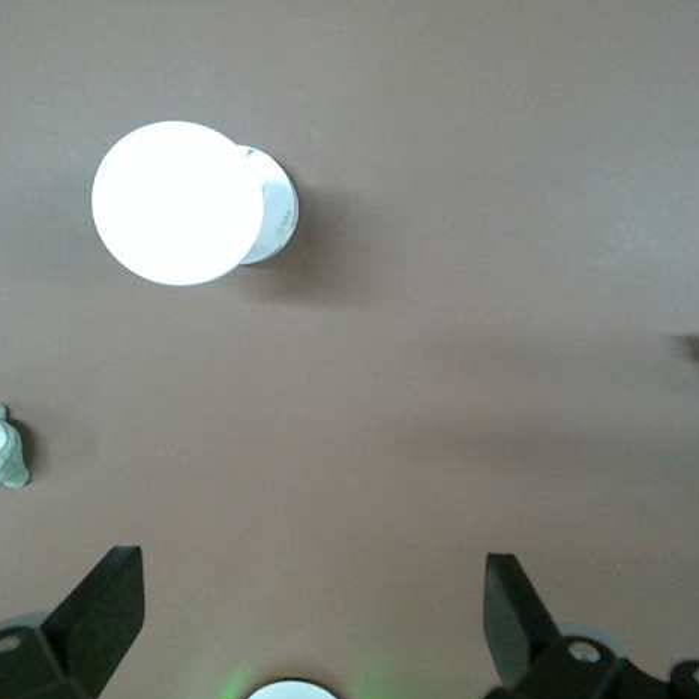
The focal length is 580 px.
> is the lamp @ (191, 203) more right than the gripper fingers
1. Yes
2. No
2
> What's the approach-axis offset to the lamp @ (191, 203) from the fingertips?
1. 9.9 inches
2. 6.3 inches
1
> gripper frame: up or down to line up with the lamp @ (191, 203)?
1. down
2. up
2
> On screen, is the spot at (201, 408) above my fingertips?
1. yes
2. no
1
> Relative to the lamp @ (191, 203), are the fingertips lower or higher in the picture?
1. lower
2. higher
1
